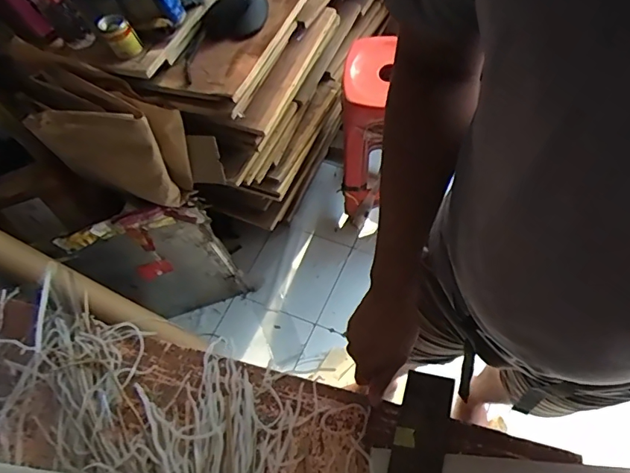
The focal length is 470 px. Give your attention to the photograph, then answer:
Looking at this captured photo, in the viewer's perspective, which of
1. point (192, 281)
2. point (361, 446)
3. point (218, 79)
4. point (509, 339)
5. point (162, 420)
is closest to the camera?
point (509, 339)

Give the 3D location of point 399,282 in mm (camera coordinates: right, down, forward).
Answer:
(96, 52, 513)

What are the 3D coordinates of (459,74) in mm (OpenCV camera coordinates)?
(140, -153, 440)

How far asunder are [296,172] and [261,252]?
1.389 feet

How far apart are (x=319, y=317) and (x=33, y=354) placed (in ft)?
3.20

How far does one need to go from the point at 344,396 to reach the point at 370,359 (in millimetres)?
74

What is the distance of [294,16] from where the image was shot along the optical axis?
114.5 centimetres

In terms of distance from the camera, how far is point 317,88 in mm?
1426

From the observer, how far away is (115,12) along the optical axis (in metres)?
1.07

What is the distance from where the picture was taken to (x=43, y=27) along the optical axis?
1.23 meters

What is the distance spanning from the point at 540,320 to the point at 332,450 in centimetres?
30.7

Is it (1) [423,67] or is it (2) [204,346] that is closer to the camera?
(1) [423,67]

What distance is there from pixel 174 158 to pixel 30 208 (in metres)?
0.41

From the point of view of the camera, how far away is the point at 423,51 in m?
0.44

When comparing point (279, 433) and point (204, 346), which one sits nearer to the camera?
point (279, 433)

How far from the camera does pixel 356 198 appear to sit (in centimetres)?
154.5

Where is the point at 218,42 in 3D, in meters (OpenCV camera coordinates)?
(-0.197, -0.417, 1.109)

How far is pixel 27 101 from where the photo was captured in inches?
49.92

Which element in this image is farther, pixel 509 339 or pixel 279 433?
pixel 279 433

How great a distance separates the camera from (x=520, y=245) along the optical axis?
32.1 centimetres

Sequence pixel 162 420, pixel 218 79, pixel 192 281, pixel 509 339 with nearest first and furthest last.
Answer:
pixel 509 339 → pixel 162 420 → pixel 218 79 → pixel 192 281

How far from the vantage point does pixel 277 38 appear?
43.79 inches

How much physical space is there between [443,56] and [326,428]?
0.42m
